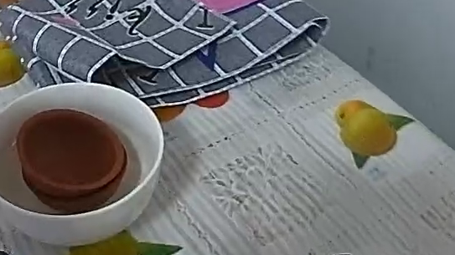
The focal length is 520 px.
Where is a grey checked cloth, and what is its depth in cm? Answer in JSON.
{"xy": [174, 36], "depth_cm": 47.0}
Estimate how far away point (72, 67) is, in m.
0.387
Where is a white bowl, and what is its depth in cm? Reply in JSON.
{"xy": [123, 111], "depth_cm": 36.3}
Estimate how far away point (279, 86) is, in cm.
46.2
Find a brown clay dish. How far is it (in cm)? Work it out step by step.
Position in the image: (72, 156)
Opposite edges: (16, 150), (123, 171)
Size in the image = √((123 - 16)² + (171 - 150)²) = 109 px
True size ≈ 7.1 cm
Depth = focal length · true size / size in the image = 520 · 7.1 / 109 = 33.9 cm
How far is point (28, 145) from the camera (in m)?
0.330
